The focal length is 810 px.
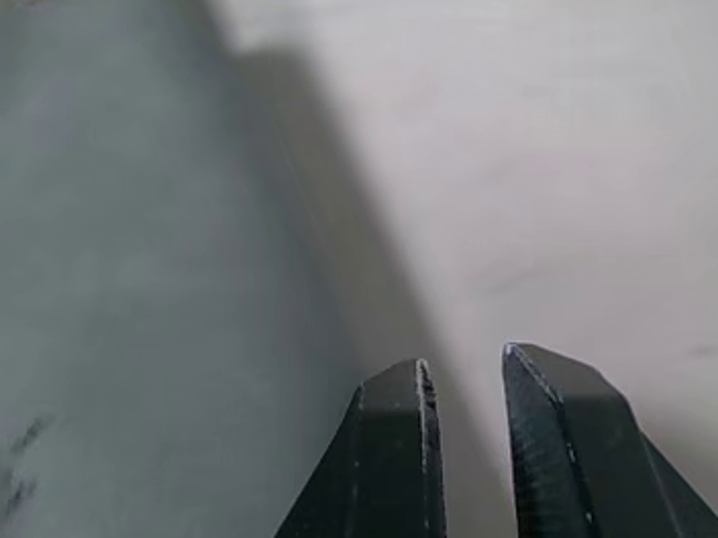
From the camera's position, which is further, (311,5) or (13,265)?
(311,5)

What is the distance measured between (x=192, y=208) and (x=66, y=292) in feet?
0.07

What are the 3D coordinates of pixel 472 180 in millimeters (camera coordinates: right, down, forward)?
(21, -16, 147)

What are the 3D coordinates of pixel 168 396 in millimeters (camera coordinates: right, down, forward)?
(-25, 17, 105)

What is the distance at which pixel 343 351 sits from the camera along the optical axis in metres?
0.12

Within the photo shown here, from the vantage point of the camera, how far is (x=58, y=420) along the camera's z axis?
0.10 metres

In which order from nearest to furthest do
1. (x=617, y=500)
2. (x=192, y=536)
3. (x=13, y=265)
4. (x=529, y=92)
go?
(x=617, y=500) < (x=192, y=536) < (x=13, y=265) < (x=529, y=92)

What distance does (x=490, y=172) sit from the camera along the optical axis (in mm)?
147

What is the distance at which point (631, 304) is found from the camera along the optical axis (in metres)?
0.13

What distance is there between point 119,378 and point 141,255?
18 millimetres

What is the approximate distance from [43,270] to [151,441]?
0.105ft

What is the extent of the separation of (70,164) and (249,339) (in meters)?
0.04

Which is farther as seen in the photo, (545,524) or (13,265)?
(13,265)

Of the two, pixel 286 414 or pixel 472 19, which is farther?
pixel 472 19

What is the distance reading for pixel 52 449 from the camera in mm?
103

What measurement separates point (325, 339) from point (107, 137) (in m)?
0.05

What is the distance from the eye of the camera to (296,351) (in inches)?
4.28

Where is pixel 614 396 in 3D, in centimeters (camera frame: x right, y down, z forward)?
(2.5, 1.3, 7.8)

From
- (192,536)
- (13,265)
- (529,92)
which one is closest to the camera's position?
(192,536)

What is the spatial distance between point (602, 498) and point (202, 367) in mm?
58

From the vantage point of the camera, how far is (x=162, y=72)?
13.2cm

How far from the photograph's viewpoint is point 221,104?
13.1cm

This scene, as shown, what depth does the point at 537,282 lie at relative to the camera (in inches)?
5.31
